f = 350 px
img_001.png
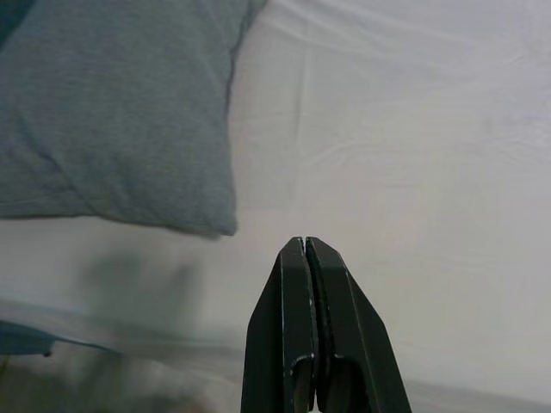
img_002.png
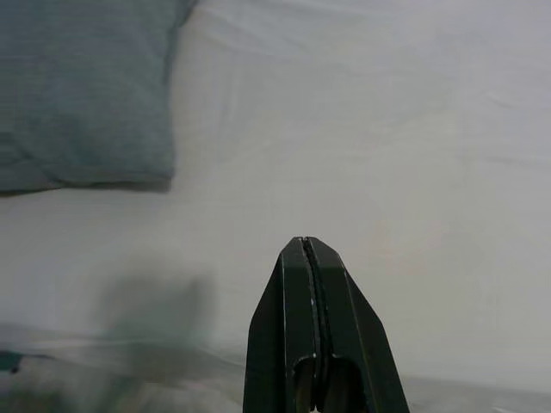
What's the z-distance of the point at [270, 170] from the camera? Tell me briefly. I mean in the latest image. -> About 34.6 cm.
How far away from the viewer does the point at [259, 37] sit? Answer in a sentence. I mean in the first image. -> I'd estimate 44.2 cm.
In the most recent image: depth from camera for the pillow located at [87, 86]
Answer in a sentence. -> Its depth is about 31.7 cm.
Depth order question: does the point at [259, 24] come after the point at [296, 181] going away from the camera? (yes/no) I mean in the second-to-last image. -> yes
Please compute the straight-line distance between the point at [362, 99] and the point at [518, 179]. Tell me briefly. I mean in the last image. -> Roughly 17.4 cm in a straight line.
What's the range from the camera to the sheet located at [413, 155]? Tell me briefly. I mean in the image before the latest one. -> Roughly 34.3 cm from the viewpoint.
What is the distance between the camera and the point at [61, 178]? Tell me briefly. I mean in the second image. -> Depth: 35.8 cm.
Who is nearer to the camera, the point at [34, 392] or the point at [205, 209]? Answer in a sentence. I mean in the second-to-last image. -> It looks like the point at [205, 209] is nearer.
